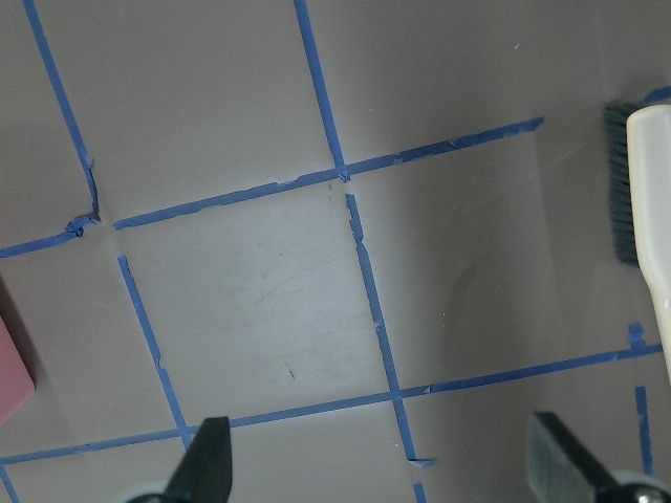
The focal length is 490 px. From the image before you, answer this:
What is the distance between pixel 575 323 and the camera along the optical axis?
0.474m

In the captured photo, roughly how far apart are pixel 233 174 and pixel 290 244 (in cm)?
8.7

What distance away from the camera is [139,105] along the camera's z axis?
45.4 cm

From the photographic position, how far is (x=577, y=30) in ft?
1.343

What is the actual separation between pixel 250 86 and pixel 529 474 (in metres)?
0.393

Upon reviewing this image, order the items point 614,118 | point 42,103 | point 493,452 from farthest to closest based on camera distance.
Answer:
point 493,452
point 42,103
point 614,118

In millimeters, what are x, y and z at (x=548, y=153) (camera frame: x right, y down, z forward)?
(189, -90, 436)

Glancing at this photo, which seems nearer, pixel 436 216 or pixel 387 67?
pixel 387 67

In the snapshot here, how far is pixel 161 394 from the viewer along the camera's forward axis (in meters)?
0.532

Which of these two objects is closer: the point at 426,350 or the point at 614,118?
the point at 614,118

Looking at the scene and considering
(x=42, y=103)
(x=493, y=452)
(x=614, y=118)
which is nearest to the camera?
(x=614, y=118)

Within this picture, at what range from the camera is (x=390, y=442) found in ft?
1.722

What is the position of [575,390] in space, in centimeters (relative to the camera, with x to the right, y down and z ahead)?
(24.0, 13.9, 49.2)

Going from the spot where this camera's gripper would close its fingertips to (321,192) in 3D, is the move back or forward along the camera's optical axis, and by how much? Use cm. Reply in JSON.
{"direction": "forward", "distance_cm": 30.1}

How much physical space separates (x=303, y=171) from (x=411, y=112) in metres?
0.112

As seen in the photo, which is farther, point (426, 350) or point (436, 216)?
point (426, 350)

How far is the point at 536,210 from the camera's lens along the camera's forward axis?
1.476 feet

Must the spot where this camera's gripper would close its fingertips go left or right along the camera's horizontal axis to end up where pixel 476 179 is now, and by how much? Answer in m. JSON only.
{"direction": "right", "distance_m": 0.114}

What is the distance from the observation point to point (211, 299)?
19.62 inches

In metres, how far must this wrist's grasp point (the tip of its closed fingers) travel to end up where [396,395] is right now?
0.365

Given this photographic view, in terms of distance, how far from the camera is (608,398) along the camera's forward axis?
0.492 metres

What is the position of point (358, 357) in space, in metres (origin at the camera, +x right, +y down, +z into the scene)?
(0.020, 0.108, 0.502)

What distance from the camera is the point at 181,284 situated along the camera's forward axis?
1.629 feet

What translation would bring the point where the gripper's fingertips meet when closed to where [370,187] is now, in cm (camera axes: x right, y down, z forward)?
(1.8, -12.0, 29.6)

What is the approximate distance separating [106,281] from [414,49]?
0.378 metres

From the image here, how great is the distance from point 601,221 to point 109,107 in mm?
470

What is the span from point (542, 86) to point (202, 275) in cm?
36.3
